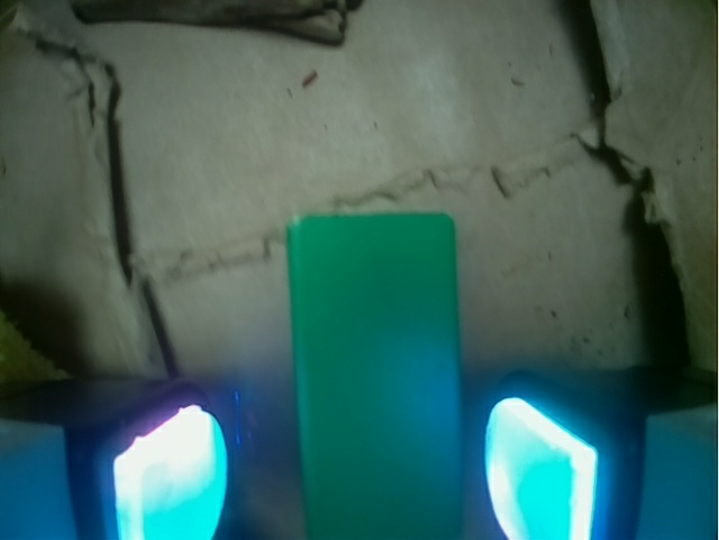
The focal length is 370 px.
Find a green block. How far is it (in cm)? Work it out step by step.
Location: (373, 278)
Edge pixels: (295, 380), (460, 374)
Span in pixels = sqrt((460 - 295)**2 + (380 - 374)**2) = 165 px
Actual span ~ 2.9 cm
Depth = focal length * actual span / span in pixels = 370 * 2.9 / 165 = 6.5 cm
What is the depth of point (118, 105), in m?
0.069
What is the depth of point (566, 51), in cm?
7.4
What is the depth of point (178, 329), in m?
0.073
